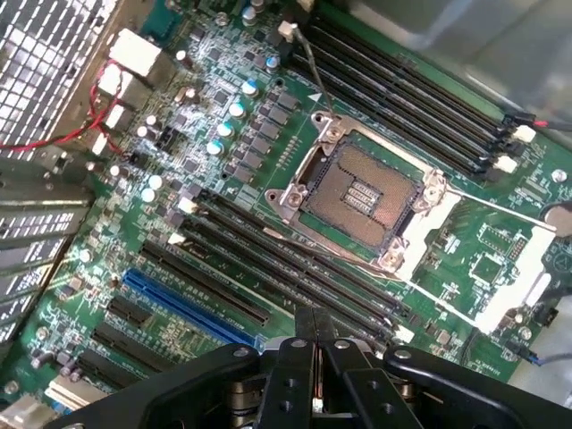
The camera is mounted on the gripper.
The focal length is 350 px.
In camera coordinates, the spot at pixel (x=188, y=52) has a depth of 21.4 cm.
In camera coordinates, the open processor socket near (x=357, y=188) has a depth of 21.6 cm.
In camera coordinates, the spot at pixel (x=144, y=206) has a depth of 21.9 cm.
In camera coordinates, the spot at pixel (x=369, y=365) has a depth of 9.7 cm.
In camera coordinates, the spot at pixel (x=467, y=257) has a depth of 21.8 cm.
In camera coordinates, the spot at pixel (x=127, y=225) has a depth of 22.0 cm.
